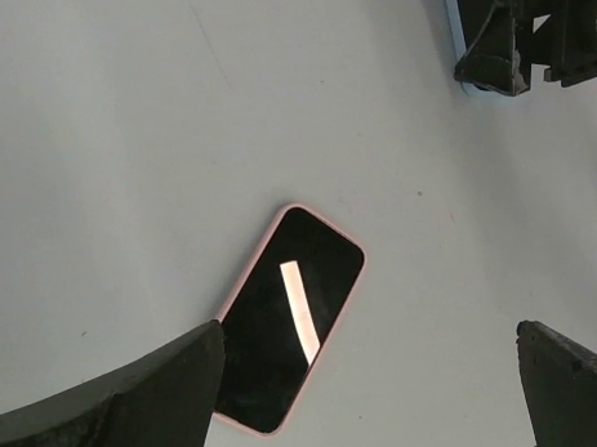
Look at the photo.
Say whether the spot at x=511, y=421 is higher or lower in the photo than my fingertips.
Lower.
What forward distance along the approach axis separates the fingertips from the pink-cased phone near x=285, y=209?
18.1 centimeters.
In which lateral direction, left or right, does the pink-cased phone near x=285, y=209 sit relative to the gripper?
Left.
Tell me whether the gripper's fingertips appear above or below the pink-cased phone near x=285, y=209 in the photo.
Below.
